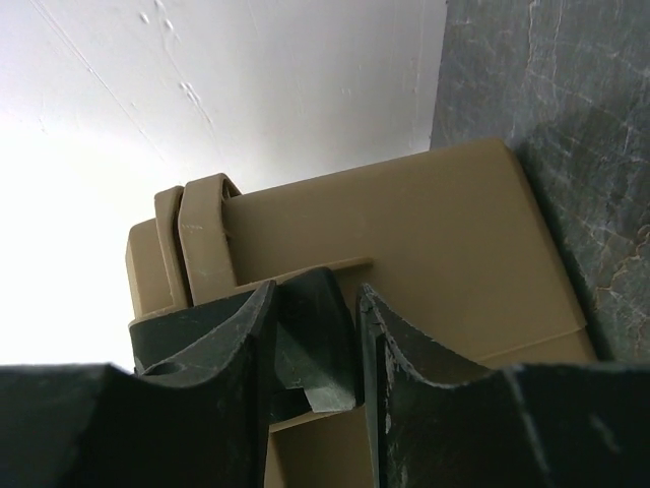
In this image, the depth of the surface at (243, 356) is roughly 8.3 centimeters.
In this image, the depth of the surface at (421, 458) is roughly 6.2 centimeters.
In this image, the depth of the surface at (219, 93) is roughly 30.9 centimeters.
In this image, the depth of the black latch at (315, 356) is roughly 14.0 centimeters.
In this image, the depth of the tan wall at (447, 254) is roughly 19.4 centimeters.
